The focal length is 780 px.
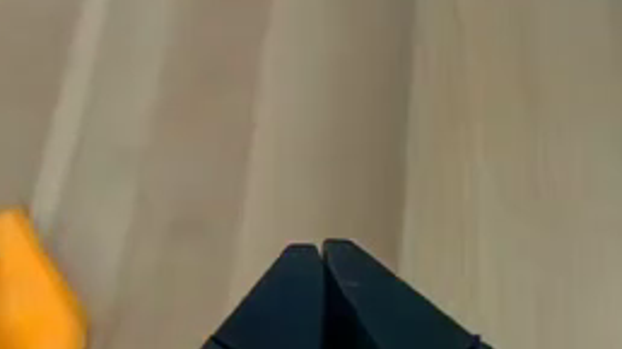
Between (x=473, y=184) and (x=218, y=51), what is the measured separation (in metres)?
0.20

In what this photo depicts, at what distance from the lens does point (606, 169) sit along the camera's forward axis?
233 mm

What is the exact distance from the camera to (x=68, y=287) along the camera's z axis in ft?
1.08

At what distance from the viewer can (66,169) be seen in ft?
1.17

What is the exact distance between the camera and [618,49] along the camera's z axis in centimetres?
24.8

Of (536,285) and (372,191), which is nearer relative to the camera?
(536,285)

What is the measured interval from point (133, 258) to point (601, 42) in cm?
21.2

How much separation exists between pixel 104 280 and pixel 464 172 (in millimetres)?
184

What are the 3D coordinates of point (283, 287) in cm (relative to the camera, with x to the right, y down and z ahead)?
(-0.3, 1.2, 8.7)

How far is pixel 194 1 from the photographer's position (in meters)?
0.40

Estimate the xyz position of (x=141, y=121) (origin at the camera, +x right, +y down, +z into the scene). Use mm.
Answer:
(-83, -26, 373)

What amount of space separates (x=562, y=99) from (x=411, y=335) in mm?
179

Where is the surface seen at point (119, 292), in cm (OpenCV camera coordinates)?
(-8.5, 5.2, 34.1)

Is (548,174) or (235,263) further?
(235,263)

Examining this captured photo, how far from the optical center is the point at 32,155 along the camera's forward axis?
35.8 cm

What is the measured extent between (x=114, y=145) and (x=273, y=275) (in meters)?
0.29

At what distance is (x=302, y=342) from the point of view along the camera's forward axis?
73mm

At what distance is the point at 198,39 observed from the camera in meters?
0.40

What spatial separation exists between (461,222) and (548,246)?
0.03m

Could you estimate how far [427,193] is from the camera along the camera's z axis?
0.723 feet
